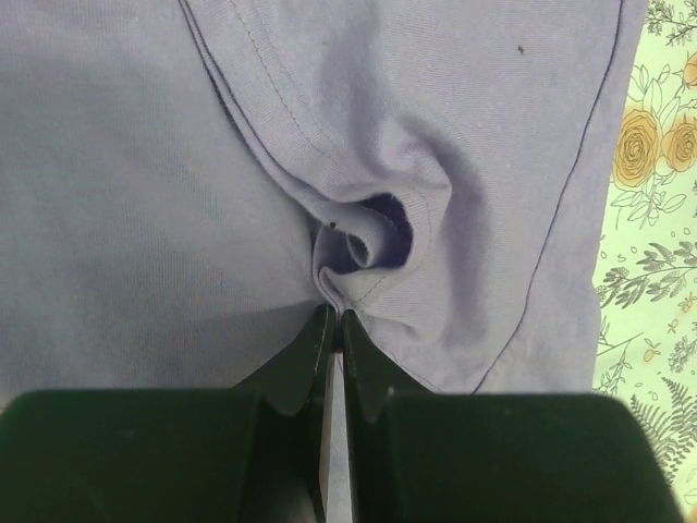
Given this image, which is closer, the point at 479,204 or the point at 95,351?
the point at 95,351

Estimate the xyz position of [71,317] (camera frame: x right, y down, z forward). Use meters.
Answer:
(-0.077, 0.015, 0.121)

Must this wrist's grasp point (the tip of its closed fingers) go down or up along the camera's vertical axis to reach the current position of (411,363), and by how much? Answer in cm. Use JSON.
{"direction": "down", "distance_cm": 2.1}

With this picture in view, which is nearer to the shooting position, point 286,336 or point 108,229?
point 108,229

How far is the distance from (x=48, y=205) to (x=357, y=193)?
8.6 cm

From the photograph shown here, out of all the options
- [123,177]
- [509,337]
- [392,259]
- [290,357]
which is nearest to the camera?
[290,357]

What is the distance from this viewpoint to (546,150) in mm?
181

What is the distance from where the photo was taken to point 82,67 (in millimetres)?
106

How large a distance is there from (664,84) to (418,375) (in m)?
0.196

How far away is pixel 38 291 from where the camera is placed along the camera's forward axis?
11.6 centimetres

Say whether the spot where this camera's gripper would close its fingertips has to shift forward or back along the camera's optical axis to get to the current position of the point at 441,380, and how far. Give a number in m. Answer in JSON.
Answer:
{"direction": "forward", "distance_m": 0.030}

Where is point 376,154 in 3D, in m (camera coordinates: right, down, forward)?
(0.011, -0.035, 0.134)

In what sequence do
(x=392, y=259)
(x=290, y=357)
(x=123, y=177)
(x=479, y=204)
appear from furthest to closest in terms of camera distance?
(x=479, y=204), (x=392, y=259), (x=123, y=177), (x=290, y=357)

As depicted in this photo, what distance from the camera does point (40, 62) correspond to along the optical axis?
0.339 feet

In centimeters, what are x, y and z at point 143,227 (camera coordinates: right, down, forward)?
(-5.6, -1.1, 12.2)

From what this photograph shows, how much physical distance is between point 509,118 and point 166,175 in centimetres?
13.1

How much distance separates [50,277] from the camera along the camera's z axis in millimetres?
116

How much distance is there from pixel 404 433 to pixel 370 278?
0.356ft

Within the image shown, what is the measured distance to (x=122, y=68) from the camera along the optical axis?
4.29 inches

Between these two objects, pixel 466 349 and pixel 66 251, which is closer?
pixel 66 251

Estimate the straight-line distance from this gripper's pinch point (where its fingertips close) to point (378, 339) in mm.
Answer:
23

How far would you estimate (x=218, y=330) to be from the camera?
5.49 inches

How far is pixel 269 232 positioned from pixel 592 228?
0.521 ft

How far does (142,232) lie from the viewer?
122mm

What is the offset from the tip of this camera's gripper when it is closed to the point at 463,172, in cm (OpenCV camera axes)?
(4.6, -5.1, 0.4)

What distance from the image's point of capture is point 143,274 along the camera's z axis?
0.125 metres

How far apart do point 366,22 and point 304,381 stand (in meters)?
0.108
